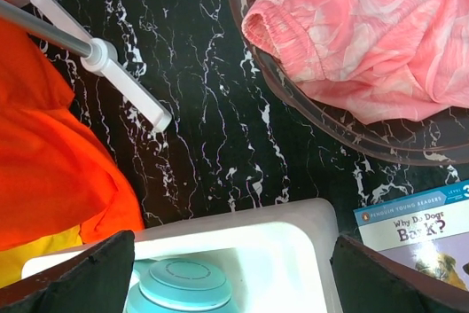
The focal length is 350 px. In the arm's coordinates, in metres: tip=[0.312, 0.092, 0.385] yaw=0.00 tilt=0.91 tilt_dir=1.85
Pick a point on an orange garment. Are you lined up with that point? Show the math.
Orange garment: pixel (32, 176)
Spot straight below the gripper: (278, 225)
Offset right in the image ~ -0.382 m
Offset up in the image ~ 0.051 m
Image right, in the arm's axes = (cos(yaw), sin(yaw)) = (cos(0.00), sin(0.00)) = (1.000, 0.000)
Image up, in the arm's axes = (-sin(yaw), cos(yaw)) = (0.000, 1.000)
Move = offset right * image right + offset up * image up = -0.382 * (1.000, 0.000) + 0.051 * (0.000, 1.000) = (-0.382, 0.051) m
Goal = tip + move = (0.312, 0.092) + (-0.382, 0.051) = (-0.070, 0.143) m
Length of the move = sqrt((-0.382)**2 + 0.051**2) = 0.385 m
Lined up (within 0.02 m)? 0.385 >= 0.02, so no
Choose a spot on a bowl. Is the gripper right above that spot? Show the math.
Bowl: pixel (457, 136)
Spot straight below the gripper: (278, 225)
Offset right in the image ~ 0.174 m
Offset up in the image ~ 0.096 m
Image right, in the arm's axes = (cos(yaw), sin(yaw)) = (cos(0.00), sin(0.00)) = (1.000, 0.000)
Image up, in the arm's axes = (-sin(yaw), cos(yaw)) = (0.000, 1.000)
Move = offset right * image right + offset up * image up = 0.174 * (1.000, 0.000) + 0.096 * (0.000, 1.000) = (0.174, 0.096) m
Goal = tip + move = (0.312, 0.092) + (0.174, 0.096) = (0.486, 0.188) m
Length of the move = sqrt(0.174**2 + 0.096**2) = 0.199 m
Lined up (within 0.02 m)? 0.199 >= 0.02, so no
